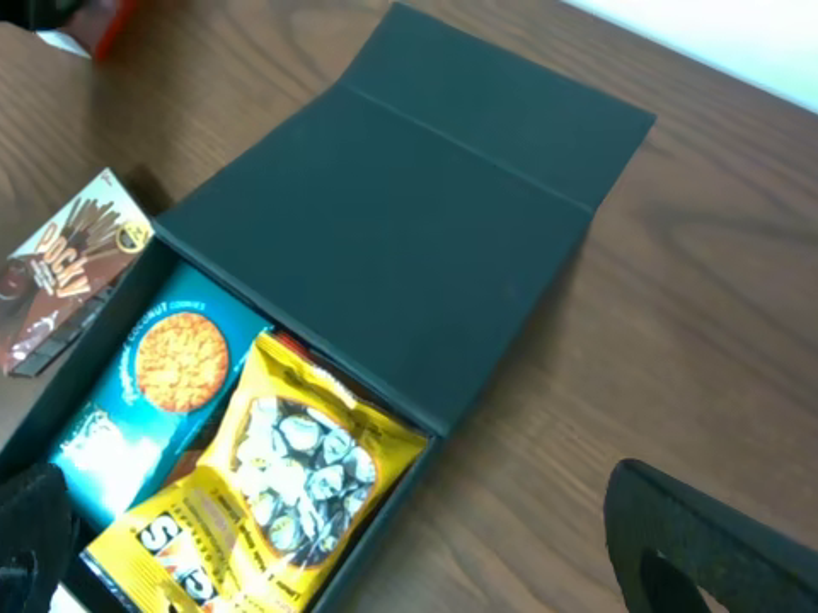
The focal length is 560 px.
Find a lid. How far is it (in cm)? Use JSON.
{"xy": [392, 222], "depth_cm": 33.0}
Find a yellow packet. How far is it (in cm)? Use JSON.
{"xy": [229, 544], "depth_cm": 29.4}
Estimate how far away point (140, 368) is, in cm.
33.9
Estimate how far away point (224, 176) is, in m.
0.343
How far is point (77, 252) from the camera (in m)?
0.390
